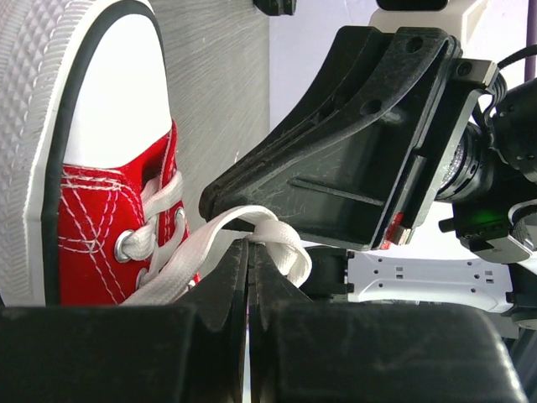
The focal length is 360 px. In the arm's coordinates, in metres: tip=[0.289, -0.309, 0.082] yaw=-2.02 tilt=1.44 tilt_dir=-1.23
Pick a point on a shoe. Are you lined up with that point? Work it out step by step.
Shoe: pixel (63, 180)
Spot straight below the gripper: (92, 240)
Error right in the picture ≈ -0.066 m
Error up in the picture ≈ 0.028 m
Picture right, in the arm's axes = (cos(yaw), sin(yaw)) = (cos(-2.02), sin(-2.02)) = (-0.434, -0.901)
Picture up, in the arm's axes = (-sin(yaw), cos(yaw)) = (0.901, -0.434)
Move = error right × picture right + error up × picture up = -0.066 × (-0.434, -0.901) + 0.028 × (0.901, -0.434) = (0.054, 0.047) m
Target = tip + move = (0.289, -0.309) + (0.054, 0.047) = (0.343, -0.262) m
Distance to move = √(0.054² + 0.047²) = 0.072 m
Lined up (within 0.02 m)? 0.072 ≥ 0.02, so no
